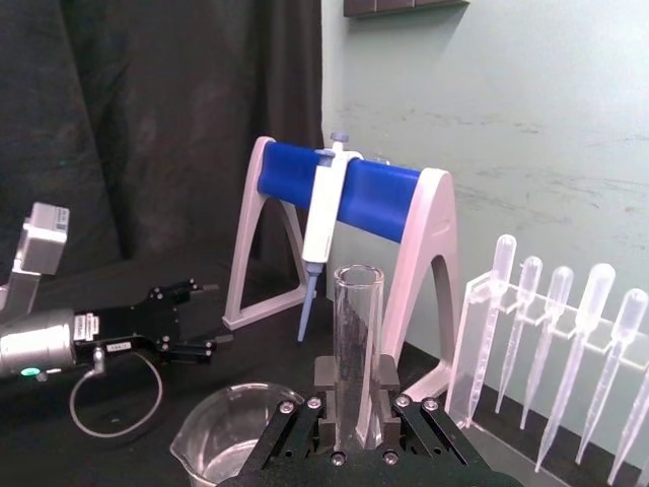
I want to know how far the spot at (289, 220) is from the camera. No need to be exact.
62 centimetres
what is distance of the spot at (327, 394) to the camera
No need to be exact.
14 centimetres
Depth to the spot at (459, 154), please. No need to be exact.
74 centimetres
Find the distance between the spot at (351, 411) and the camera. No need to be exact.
14 centimetres
